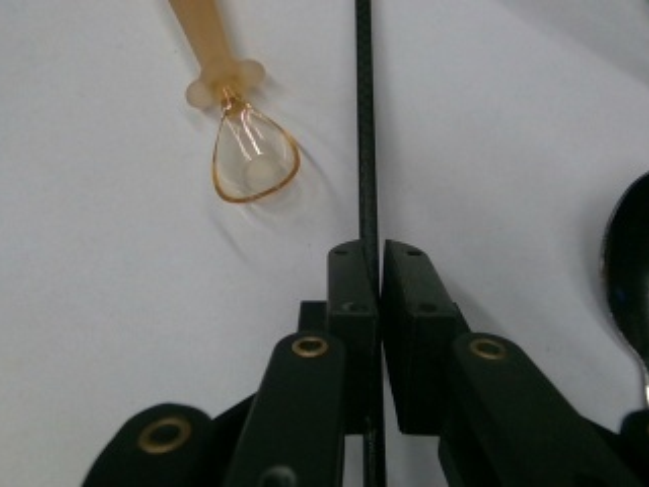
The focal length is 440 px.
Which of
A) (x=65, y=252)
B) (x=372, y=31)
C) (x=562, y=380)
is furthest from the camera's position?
(x=372, y=31)

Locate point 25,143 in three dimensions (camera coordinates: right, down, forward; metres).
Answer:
(-0.104, -0.035, 0.153)

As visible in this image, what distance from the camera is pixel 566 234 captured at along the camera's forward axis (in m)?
0.124

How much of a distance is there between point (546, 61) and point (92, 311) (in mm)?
165

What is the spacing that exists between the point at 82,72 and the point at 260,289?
0.366 ft

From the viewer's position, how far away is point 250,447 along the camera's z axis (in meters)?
0.050

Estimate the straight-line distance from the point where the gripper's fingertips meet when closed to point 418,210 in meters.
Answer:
0.032

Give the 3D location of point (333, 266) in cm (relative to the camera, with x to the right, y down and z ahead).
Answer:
(0.2, 0.5, 9.2)

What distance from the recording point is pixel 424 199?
13.2cm

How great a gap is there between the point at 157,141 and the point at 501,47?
0.403 ft

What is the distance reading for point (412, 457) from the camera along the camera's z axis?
8.9 centimetres

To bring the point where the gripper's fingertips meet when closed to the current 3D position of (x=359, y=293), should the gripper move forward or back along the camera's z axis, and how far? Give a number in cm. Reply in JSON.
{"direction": "back", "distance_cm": 3.1}

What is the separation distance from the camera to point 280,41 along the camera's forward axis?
0.528 ft

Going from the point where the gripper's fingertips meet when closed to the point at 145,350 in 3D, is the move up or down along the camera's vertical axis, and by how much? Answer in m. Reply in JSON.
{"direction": "down", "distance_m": 0.021}

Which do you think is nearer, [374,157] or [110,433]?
[110,433]

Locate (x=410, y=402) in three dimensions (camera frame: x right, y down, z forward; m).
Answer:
(0.015, 0.027, 0.075)

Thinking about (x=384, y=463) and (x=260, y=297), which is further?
(x=260, y=297)

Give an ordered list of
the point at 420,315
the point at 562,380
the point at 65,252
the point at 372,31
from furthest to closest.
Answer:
the point at 372,31
the point at 65,252
the point at 562,380
the point at 420,315

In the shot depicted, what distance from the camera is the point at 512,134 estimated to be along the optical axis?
0.138m

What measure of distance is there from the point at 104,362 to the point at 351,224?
0.080 m

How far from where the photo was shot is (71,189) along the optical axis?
0.144 meters

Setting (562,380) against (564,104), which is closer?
(562,380)

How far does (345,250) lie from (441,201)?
0.046 meters

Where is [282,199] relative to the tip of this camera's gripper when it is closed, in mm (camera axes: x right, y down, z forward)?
(-23, -22, 25)

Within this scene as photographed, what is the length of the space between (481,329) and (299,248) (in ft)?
0.182

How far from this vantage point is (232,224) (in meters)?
0.135

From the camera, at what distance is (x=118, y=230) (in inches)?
5.38
